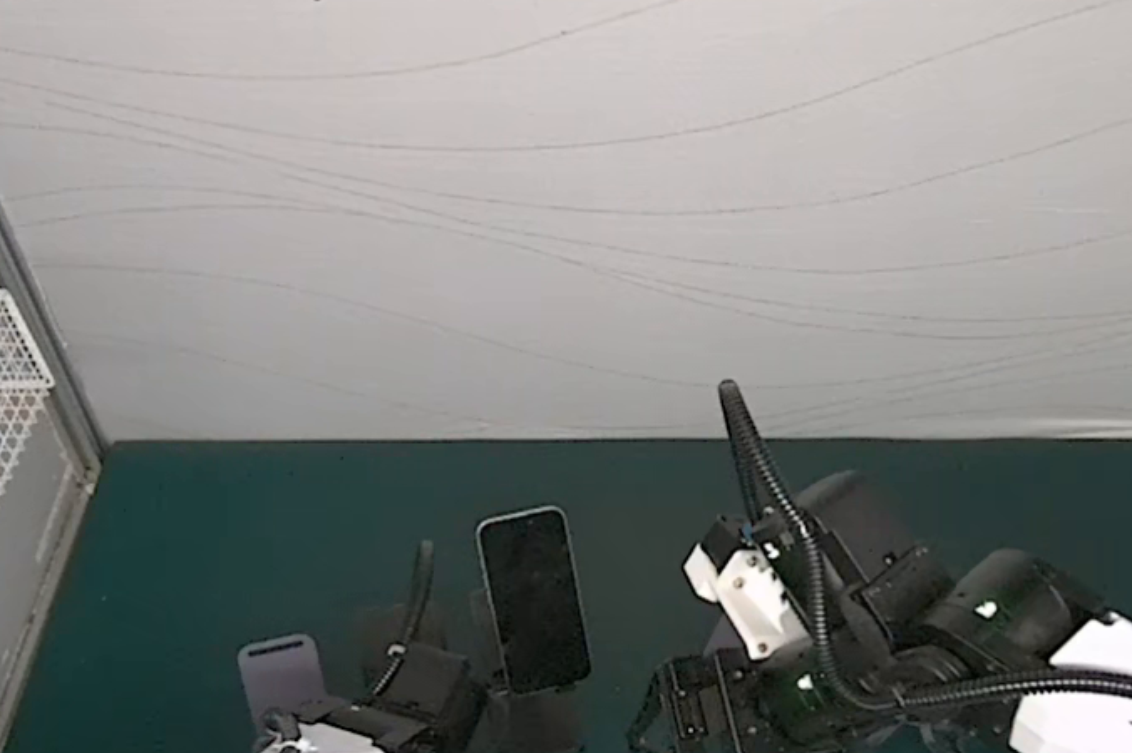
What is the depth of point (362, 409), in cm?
123.6
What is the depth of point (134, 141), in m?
1.004
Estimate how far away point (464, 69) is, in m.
0.963
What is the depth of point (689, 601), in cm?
74.4
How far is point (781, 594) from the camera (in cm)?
61.4
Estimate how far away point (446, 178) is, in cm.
104.3
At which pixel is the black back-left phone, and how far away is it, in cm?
(531, 566), 95.0 cm
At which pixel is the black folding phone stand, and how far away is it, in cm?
(397, 631), 95.7 cm
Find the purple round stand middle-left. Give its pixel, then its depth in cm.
(280, 675), 94.7 cm
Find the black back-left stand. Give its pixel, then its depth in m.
(531, 728), 1.022 m
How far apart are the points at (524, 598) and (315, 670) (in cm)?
17.2
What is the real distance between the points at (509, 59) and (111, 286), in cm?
43.6
